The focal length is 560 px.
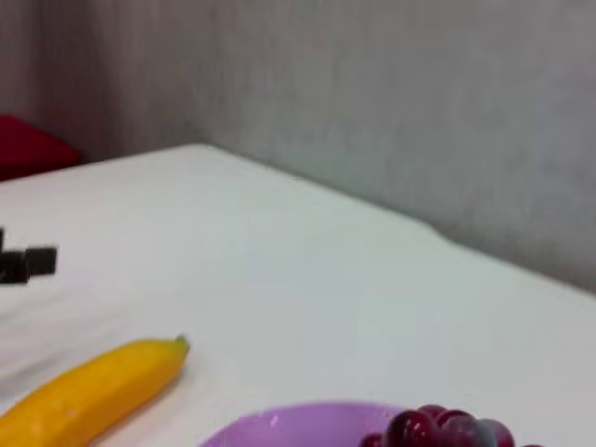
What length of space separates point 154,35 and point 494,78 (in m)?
0.577

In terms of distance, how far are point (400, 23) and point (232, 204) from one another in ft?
0.926

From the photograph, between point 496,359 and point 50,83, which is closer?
point 496,359

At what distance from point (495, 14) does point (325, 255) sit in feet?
0.944

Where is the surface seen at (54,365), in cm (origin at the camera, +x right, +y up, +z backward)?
(-16.8, -9.5, -38.4)

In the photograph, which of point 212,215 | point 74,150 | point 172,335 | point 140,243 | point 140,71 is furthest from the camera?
point 74,150

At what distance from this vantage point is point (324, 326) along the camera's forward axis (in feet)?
1.491

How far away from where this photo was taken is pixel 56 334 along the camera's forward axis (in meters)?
0.415

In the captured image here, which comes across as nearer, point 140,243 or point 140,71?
point 140,243

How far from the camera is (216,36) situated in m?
0.822

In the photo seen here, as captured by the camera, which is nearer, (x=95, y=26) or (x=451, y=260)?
(x=451, y=260)

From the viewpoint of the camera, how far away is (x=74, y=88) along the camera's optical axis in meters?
1.131

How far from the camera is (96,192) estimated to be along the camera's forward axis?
684 mm

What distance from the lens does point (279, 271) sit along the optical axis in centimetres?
53.4

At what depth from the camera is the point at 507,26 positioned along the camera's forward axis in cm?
54.7

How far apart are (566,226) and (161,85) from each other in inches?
26.17

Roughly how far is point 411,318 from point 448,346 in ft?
0.143

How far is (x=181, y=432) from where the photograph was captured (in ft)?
1.108

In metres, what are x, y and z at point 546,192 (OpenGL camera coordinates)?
(0.242, 0.032, -0.568)

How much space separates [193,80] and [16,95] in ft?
1.726

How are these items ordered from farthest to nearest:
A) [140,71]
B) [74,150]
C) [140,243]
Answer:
[74,150], [140,71], [140,243]

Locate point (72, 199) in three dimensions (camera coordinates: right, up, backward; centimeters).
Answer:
(-26.7, 2.9, -65.5)

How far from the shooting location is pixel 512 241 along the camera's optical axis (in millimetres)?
610
